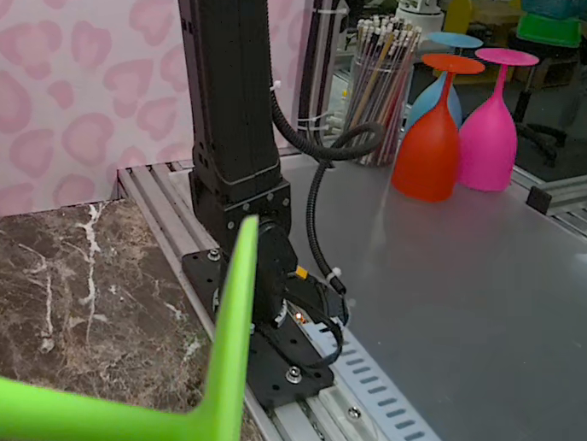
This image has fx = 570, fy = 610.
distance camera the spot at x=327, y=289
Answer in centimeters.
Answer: ~60.1 centimeters
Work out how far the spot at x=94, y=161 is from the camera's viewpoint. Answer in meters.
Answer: ~0.751 meters
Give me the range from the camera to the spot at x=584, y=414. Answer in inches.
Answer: ~21.3 inches
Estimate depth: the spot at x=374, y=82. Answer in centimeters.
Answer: ~84.0 centimeters
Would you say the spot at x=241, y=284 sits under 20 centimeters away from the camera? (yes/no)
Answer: yes
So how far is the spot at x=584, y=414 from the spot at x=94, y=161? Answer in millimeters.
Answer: ~596 millimeters
